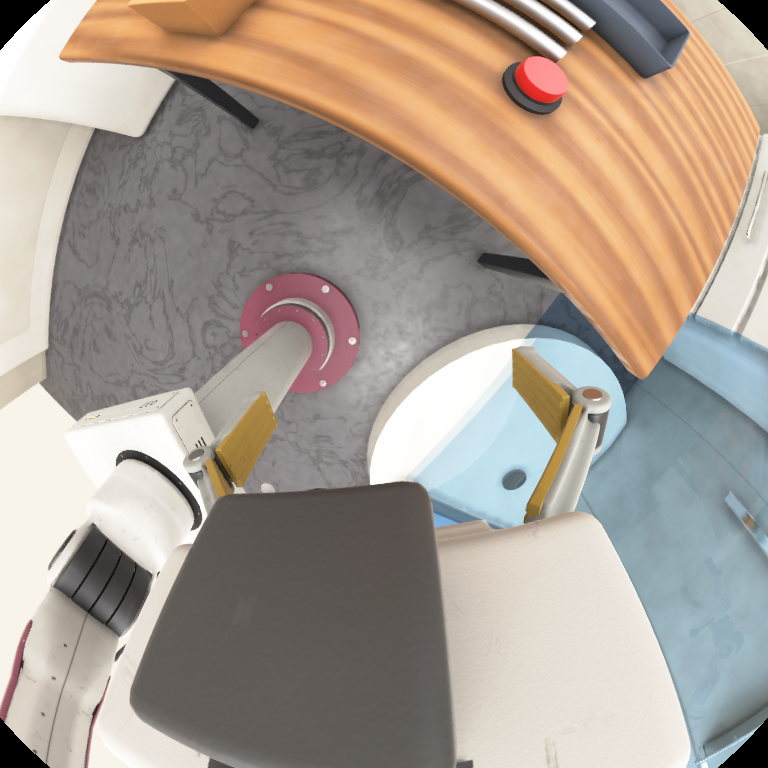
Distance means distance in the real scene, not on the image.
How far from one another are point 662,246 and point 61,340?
2.551 meters

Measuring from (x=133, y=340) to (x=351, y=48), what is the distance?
1.570 m

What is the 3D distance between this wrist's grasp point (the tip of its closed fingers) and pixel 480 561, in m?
0.133

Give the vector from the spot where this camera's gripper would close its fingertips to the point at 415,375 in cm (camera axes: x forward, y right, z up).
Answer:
(99.6, 11.8, 3.5)

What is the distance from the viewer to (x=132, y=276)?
1.025 m

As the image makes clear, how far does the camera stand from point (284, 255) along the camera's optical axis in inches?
40.38

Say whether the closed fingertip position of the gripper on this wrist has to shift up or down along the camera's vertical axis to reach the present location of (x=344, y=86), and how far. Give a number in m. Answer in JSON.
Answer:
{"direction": "up", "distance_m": 0.295}

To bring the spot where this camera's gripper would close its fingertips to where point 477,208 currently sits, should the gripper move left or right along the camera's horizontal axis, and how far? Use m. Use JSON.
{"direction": "right", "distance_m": 0.094}

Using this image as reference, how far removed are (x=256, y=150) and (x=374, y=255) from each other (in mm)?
630

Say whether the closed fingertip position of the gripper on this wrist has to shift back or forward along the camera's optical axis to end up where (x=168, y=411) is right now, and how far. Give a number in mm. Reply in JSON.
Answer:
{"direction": "forward", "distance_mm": 135}

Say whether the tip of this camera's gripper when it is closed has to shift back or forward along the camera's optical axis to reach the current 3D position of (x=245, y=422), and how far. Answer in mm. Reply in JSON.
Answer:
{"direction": "back", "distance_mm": 26}

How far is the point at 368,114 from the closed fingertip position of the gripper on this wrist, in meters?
0.265

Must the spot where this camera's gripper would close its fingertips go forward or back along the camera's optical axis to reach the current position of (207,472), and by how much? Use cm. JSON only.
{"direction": "back", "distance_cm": 6.3}

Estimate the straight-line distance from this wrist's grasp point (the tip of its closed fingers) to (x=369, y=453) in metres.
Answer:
1.192

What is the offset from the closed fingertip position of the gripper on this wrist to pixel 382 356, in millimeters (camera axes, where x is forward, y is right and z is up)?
(1025, -8, 110)

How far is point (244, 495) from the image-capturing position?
38 millimetres

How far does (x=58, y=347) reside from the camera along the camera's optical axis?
1.164m

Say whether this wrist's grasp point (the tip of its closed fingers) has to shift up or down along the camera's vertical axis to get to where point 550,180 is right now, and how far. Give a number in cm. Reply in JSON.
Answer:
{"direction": "up", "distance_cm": 21.3}

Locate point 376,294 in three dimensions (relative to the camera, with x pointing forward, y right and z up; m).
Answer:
(1.092, -0.027, 0.328)

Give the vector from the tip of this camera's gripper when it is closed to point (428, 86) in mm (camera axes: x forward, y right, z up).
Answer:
(25, 42, 295)
